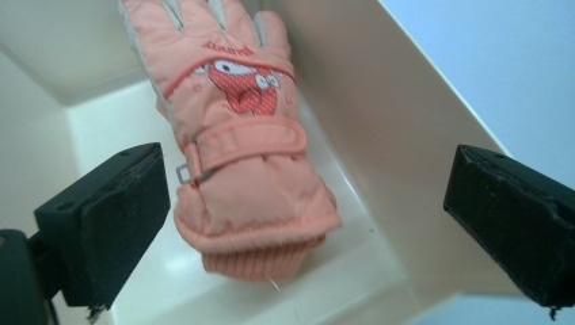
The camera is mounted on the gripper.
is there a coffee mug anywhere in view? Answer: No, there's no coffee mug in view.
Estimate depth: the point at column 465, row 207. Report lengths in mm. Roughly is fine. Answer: ~83 mm.
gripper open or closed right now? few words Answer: Open, jaws apart
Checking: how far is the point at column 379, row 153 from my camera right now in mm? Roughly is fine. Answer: ~197 mm.
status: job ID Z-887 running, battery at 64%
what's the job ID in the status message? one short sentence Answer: The job ID is Z-887.
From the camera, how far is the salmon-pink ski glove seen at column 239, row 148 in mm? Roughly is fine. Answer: ~152 mm.
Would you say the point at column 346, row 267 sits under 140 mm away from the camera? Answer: No.
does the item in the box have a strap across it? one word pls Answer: Yes
